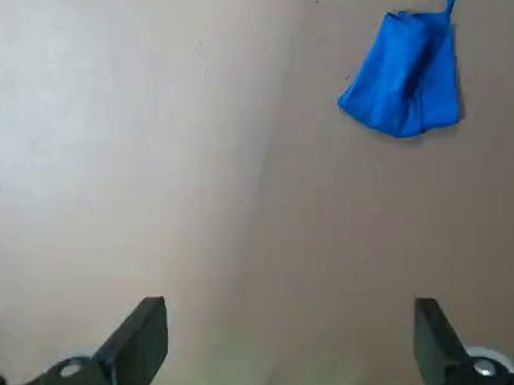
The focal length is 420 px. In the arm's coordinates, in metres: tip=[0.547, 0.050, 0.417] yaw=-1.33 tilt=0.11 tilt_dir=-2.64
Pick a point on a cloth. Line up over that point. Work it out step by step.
Cloth: pixel (403, 94)
Where the gripper would land: (301, 127)
Offset right in the image ≈ 0.131 m
Offset up in the image ≈ 0.044 m
Image right, in the arm's axes = (cos(yaw), sin(yaw)) = (cos(-1.33), sin(-1.33)) = (0.238, -0.971)
Image up, in the arm's axes = (-sin(yaw), cos(yaw)) = (0.971, 0.238)
Move = offset right × image right + offset up × image up = 0.131 × (0.238, -0.971) + 0.044 × (0.971, 0.238) = (0.074, -0.117) m
Target = tip + move = (0.547, 0.050) + (0.074, -0.117) = (0.621, -0.067) m
Length of the move = √(0.074² + (-0.117)²) = 0.138 m
Already lined up (within 0.02 m)? 0.138 ≥ 0.02, so no
